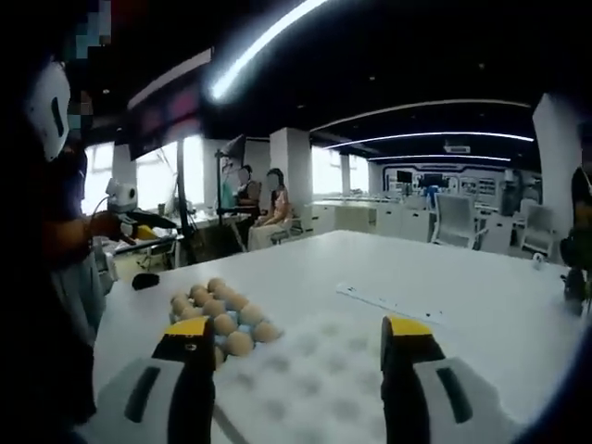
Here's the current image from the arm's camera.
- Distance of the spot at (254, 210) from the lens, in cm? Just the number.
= 257
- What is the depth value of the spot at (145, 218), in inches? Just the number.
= 14
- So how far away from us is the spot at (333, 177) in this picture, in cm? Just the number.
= 601
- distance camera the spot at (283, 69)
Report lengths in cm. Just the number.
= 212
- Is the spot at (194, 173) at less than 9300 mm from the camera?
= yes
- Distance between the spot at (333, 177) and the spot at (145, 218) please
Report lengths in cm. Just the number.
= 601
